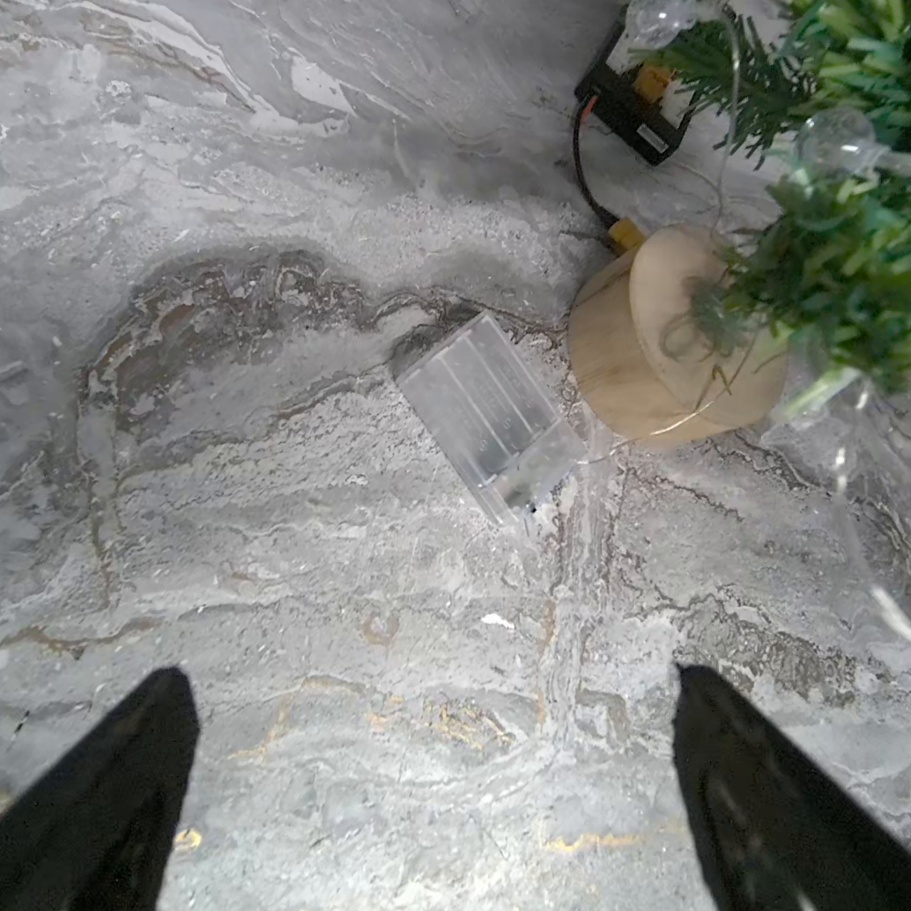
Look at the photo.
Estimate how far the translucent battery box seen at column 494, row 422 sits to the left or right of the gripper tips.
I'd say 0.9 in right.
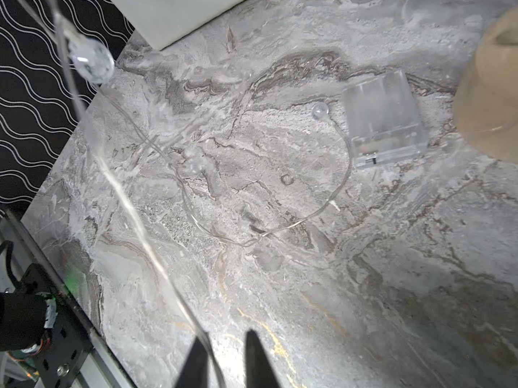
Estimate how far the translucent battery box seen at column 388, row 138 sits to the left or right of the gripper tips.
I'd say 5.5 in right.
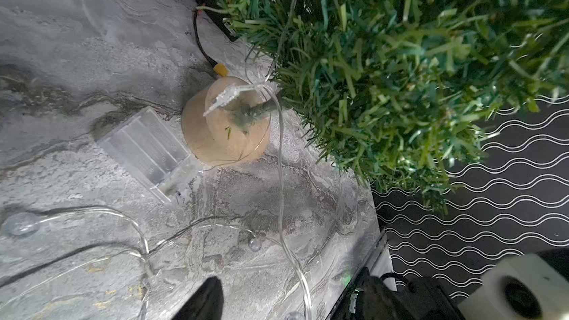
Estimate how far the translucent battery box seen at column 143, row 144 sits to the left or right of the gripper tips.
I'd say 5.5 in left.
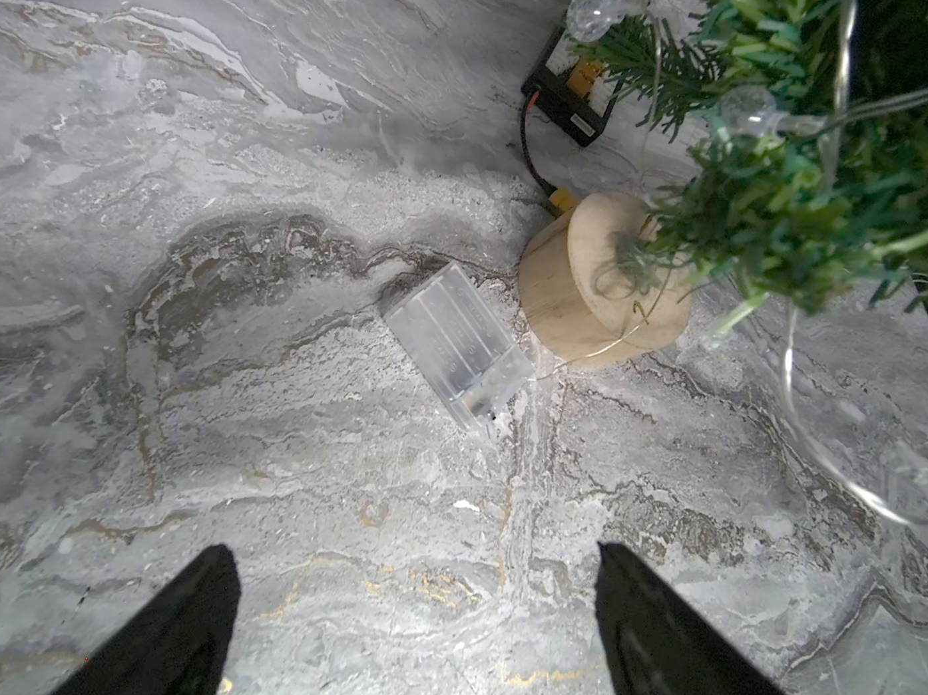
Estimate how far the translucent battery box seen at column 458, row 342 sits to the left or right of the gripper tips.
I'd say 0.8 in right.
